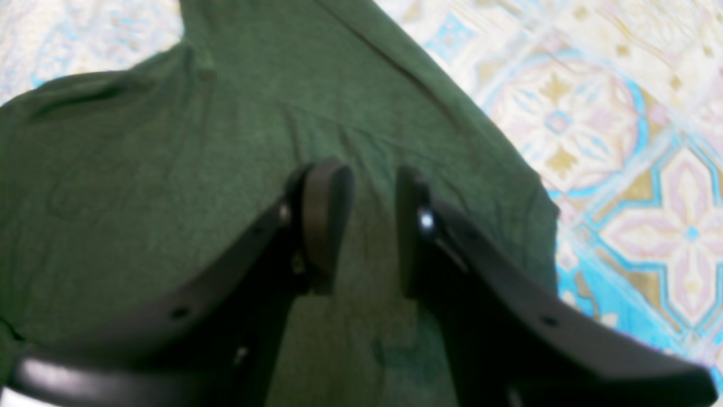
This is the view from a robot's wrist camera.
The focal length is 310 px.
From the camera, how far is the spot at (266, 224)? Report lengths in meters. It's 0.09 m away.
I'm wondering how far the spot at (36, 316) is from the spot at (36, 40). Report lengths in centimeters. Around 31 cm, point to point.
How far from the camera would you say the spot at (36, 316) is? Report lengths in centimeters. 30 cm from the camera.
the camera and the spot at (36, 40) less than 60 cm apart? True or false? true
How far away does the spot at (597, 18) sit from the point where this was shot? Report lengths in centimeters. Maybe 19 cm.
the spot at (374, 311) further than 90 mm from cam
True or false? true
